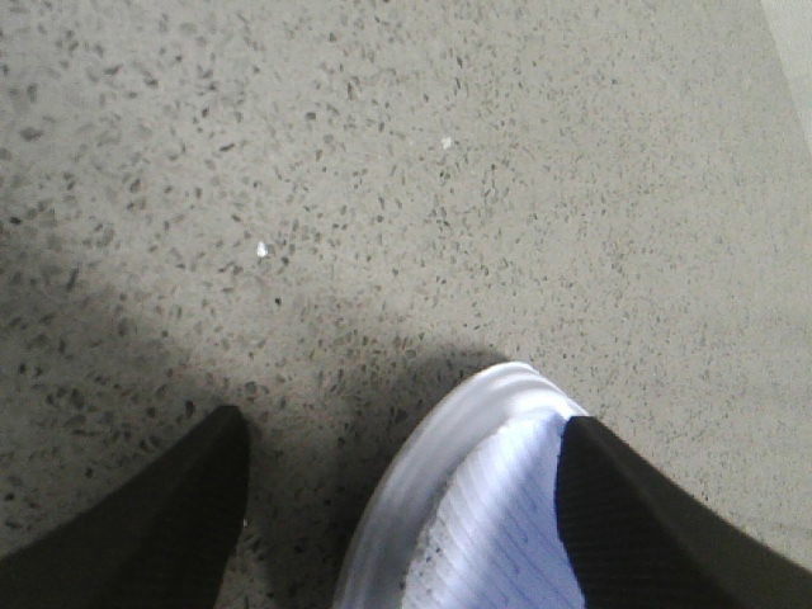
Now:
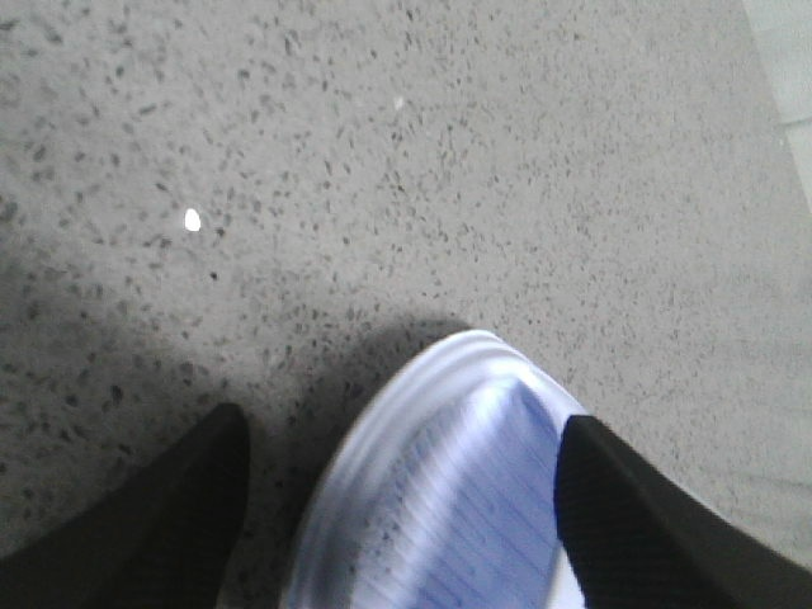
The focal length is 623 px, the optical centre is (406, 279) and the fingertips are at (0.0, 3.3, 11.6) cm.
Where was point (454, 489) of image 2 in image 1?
[492, 517]
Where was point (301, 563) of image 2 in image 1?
[353, 579]
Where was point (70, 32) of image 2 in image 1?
[164, 77]
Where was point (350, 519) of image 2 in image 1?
[400, 538]
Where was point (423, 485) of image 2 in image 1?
[463, 511]
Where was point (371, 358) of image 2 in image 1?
[414, 385]
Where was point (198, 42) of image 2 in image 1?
[273, 87]
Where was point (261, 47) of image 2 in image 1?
[327, 91]
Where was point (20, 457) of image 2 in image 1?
[104, 463]
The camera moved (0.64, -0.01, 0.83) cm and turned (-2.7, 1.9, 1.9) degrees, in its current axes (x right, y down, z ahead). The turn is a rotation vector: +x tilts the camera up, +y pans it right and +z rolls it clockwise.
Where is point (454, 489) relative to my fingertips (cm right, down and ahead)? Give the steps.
Match in image 1: (492, 517)
Lens distortion: small
With the camera's turn undone = (492, 517) rotated by (2.7, -1.9, -1.9) degrees = (477, 480)
Parallax in x = 477 − 454 = 23 px
Pixels from centre = 477 − 406 = 71 px
Depth = (focal length × move right − pixels from centre × move ahead) ÷ parallax = (623 × 0.64 − 71 × 0.83) ÷ 23 = (398.72 − 58.93) ÷ 23 = 339.79 ÷ 23 = 14.8 cm
Right of the camera = (x − centre x) × depth ÷ focal length = (454 − 406) × 14.8 ÷ 623 = 1.1 cm
Down from the camera = (y − centre y) × depth ÷ focal length = (489 − 279) × 14.8 ÷ 623 = 5.0 cm
Offset = (right, down, depth) − fingertips = (1.1, 5.0, 14.8) − (0.0, 3.3, 11.6) = (1.1, 1.7, 3.2) cm
Would the fingertips close on that exact spot? no
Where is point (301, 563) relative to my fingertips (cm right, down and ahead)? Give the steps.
Match in image 1: (353, 579)
Lens distortion: small
With the camera's turn undone = (353, 579) rotated by (2.7, -1.9, -1.9) degrees = (343, 546)
Parallax in x = 343 − 301 = 42 px
Pixels from centre = 343 − 406 = -63 px
Depth = (focal length × move right − pixels from centre × move ahead) ÷ parallax = (623 × 0.64 − (-63) × 0.83) ÷ 42 = (398.72 − (-52.29)) ÷ 42 = 451.01 ÷ 42 = 10.7 cm
Right of the camera = (x − centre x) × depth ÷ focal length = (301 − 406) × 10.7 ÷ 623 = -1.8 cm
Down from the camera = (y − centre y) × depth ÷ focal length = (563 − 279) × 10.7 ÷ 623 = 4.9 cm
Offset = (right, down, depth) − fingertips = (-1.8, 4.9, 10.7) − (0.0, 3.3, 11.6) = (-1.8, 1.6, -0.9) cm
Would the fingertips close on that exact spot? maybe
